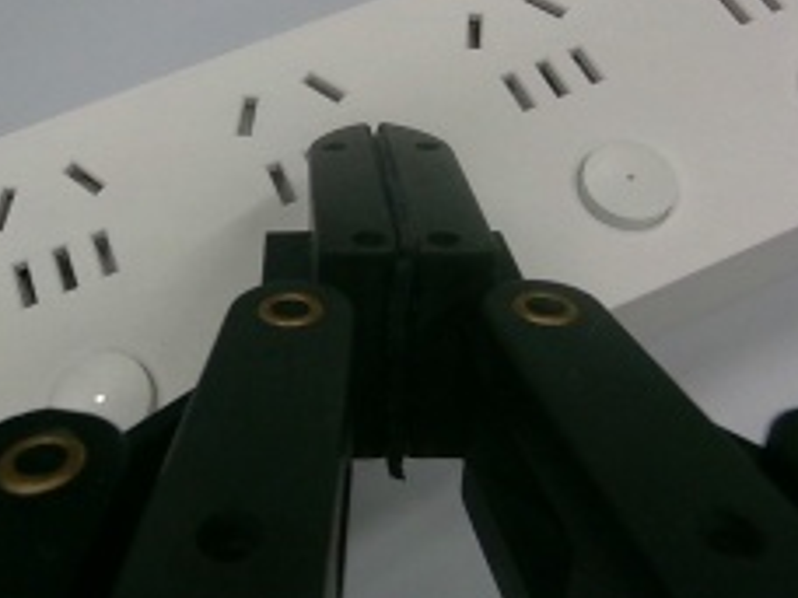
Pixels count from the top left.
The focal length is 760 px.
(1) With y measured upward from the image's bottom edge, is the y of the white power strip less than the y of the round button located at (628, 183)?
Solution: No.
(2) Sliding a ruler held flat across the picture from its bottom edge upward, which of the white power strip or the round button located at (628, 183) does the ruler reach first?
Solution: The round button.
